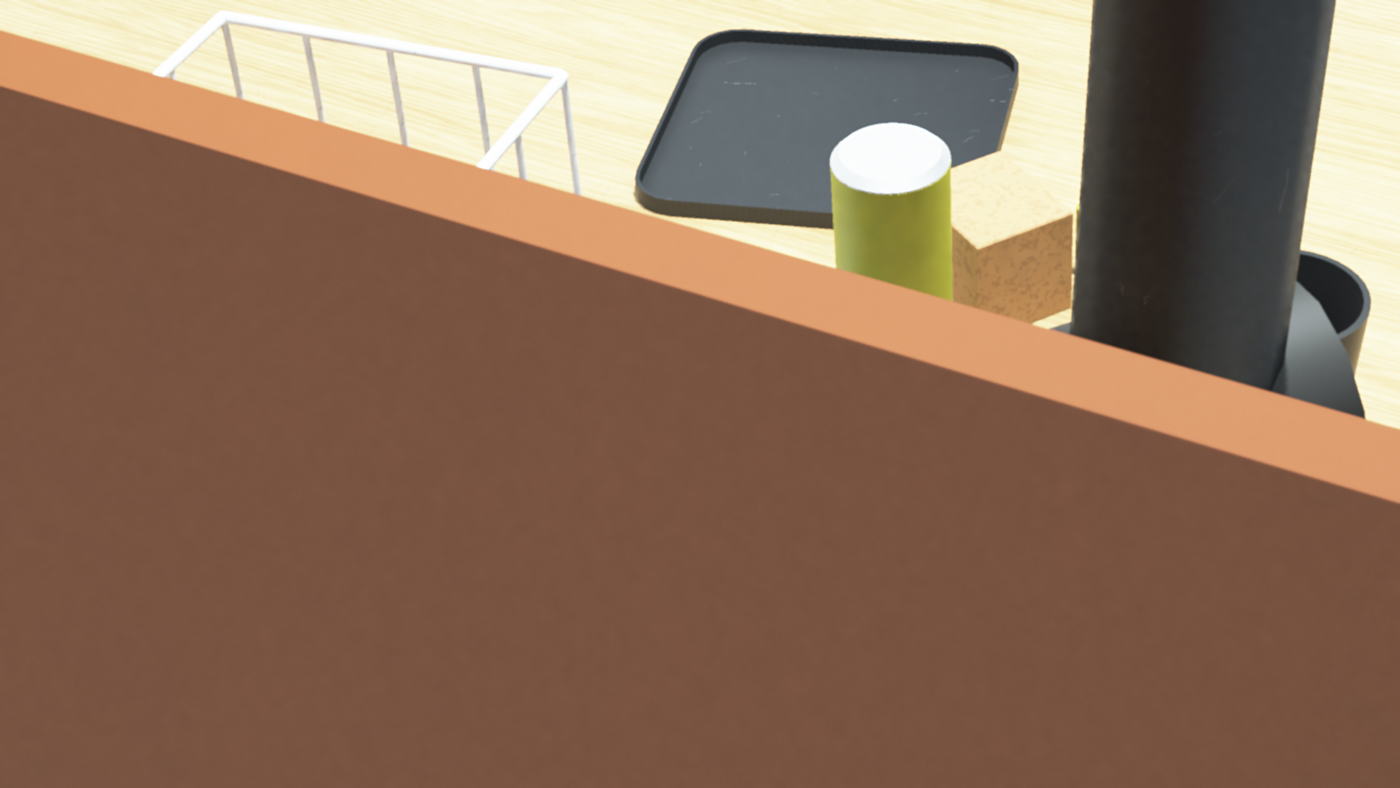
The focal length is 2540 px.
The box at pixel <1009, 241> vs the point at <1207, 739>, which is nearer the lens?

the point at <1207, 739>

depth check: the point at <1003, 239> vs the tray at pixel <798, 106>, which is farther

the tray at pixel <798, 106>

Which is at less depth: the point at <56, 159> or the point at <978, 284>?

the point at <56, 159>

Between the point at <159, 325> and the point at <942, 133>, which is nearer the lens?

the point at <159, 325>

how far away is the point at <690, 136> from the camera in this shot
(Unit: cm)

138.1cm

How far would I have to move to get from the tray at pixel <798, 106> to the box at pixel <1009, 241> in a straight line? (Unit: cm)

23.6cm

